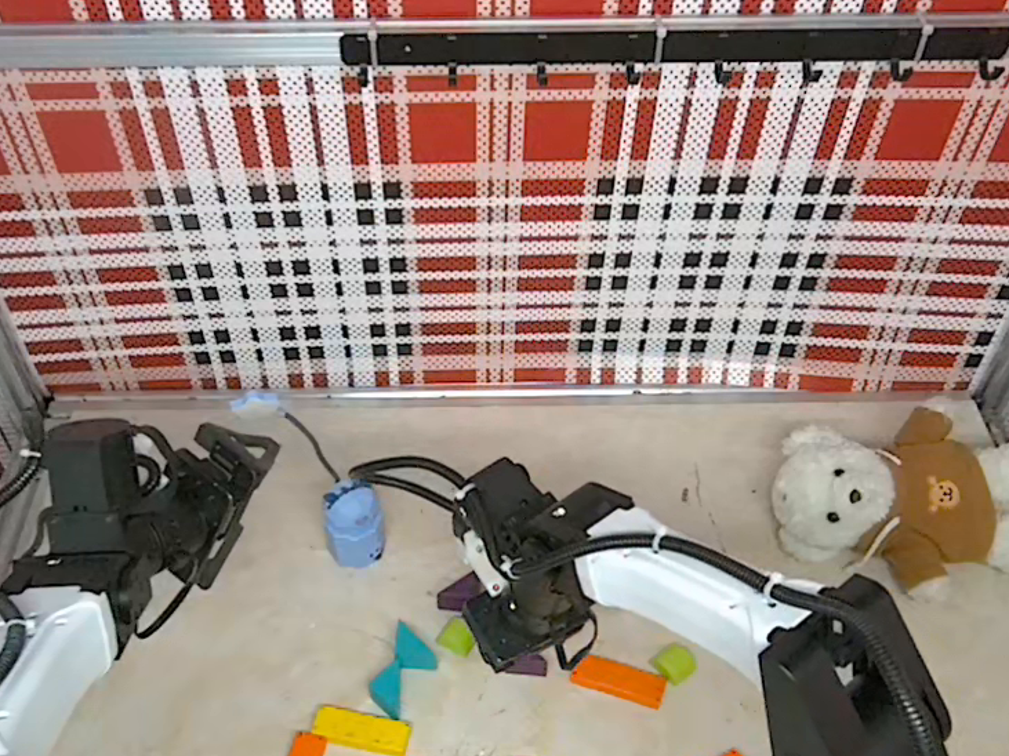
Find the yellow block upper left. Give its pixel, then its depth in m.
(380, 735), 0.942 m
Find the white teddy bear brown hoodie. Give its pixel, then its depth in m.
(839, 500), 1.030 m
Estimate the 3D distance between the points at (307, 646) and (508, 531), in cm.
32.4
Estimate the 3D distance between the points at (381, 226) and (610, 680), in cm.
54.1
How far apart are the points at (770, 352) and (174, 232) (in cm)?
72.0
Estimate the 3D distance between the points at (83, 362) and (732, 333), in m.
0.80
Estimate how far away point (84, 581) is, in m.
0.64
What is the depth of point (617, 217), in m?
1.10
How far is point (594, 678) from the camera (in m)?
0.99
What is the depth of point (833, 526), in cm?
104.4
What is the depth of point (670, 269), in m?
1.16
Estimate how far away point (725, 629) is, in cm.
61.8
